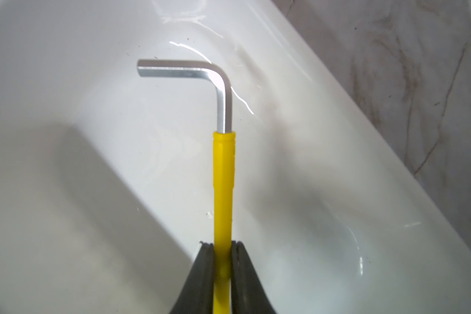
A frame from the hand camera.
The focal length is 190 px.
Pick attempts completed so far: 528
**Needed: the hand-frame displacement taking the fingertips to the yellow-sleeved hex key at (223, 180). No need to be exact.**
For the tool tip to get to the yellow-sleeved hex key at (223, 180), move it 0 centimetres to the left, 4 centimetres up and 0 centimetres back.

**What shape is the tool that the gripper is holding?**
L-shaped, with a rounded bend

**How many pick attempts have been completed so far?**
528 pick attempts

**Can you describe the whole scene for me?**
Two dark gripper fingers at the bottom edge hold a metal hex key with a yellow sleeve. Behind it is a smooth, glossy white surface that looks like a basin or tub. A greyish, marble-like surface with veins shows in the upper right corner.

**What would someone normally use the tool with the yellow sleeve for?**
It is a hex key, used for tightening or loosening screws and bolts with hexagonal sockets.

